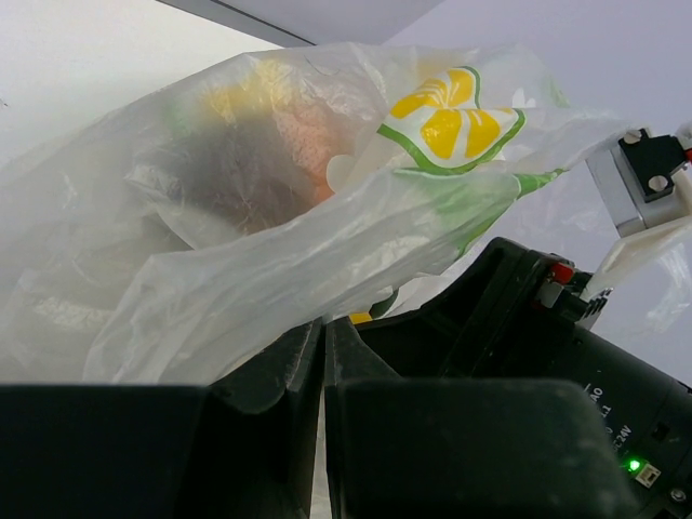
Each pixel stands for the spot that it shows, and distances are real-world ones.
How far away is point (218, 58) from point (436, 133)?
27.8cm

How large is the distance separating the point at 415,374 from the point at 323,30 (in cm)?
45.9

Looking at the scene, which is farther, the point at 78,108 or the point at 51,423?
the point at 78,108

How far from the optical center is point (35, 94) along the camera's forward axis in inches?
8.47

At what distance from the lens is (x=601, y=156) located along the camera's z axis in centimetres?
16.4

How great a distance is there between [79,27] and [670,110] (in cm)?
54.8

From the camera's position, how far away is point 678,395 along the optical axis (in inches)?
5.85

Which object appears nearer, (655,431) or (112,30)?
(655,431)

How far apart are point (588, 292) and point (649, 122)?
16.67 inches

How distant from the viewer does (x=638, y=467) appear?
0.14m

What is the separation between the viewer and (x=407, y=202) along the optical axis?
13.4 centimetres

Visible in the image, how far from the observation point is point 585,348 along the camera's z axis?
0.522 ft

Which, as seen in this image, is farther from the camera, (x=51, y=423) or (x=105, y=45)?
(x=105, y=45)

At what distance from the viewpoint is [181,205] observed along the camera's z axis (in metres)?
0.25

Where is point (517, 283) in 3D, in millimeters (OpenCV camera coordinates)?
(64, 6, 152)

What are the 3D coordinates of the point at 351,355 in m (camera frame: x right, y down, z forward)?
(0.002, 0.020, 0.097)

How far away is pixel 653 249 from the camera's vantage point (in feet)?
0.49

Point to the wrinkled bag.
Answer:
(249, 227)
